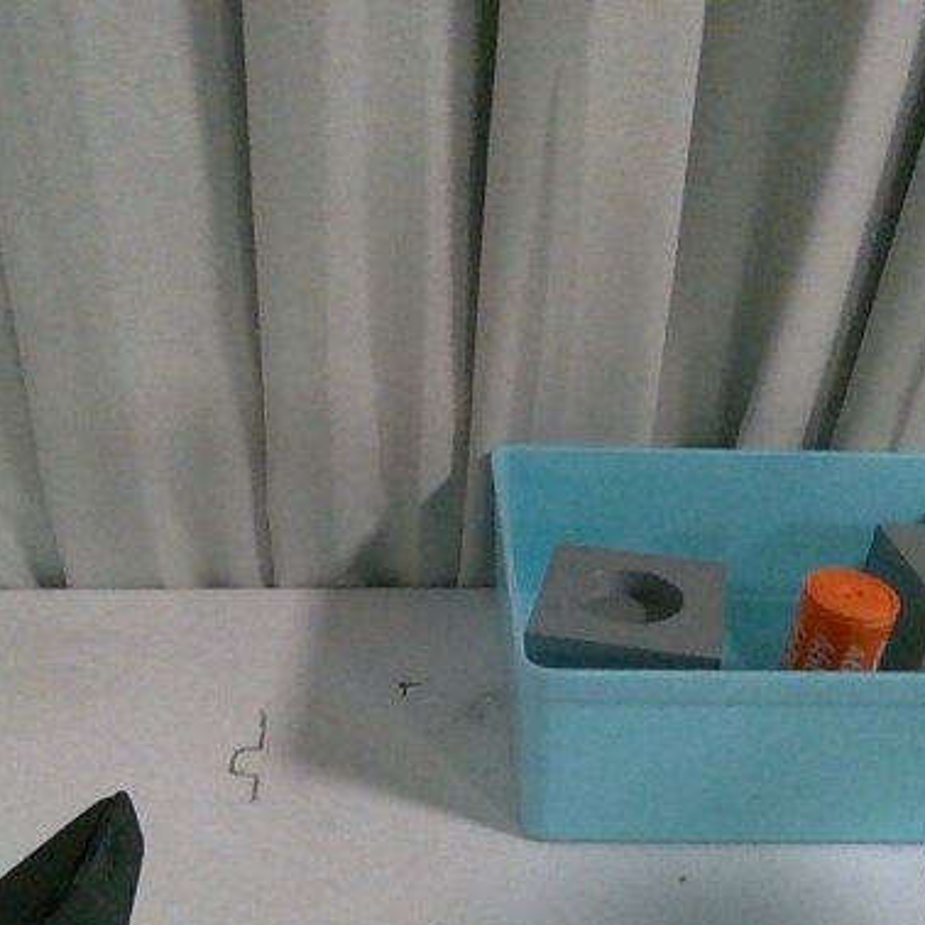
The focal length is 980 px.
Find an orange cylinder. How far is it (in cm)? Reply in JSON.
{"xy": [850, 610], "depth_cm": 44.7}
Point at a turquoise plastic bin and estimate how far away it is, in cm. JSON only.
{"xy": [757, 752], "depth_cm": 42.0}
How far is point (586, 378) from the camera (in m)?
0.553
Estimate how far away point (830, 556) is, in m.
0.614
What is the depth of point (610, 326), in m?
0.535
